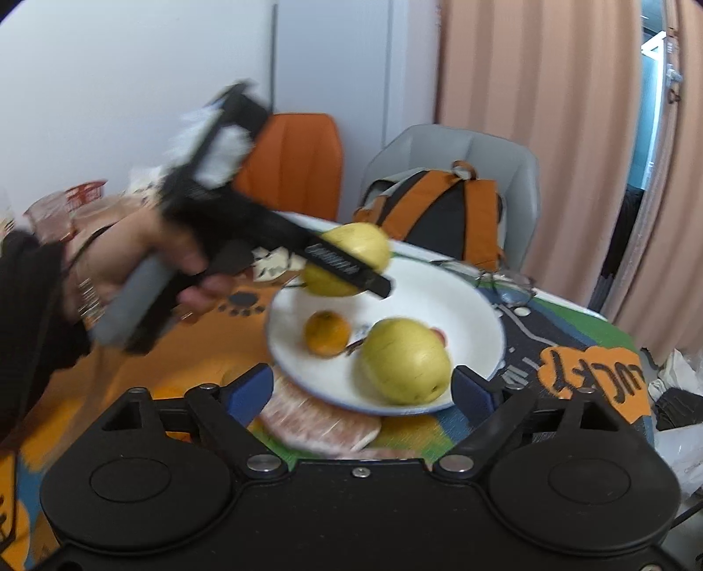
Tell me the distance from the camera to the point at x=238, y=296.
0.360 meters
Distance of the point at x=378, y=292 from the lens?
0.233 meters
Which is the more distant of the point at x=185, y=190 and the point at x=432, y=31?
the point at x=432, y=31
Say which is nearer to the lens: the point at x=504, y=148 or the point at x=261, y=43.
the point at x=504, y=148
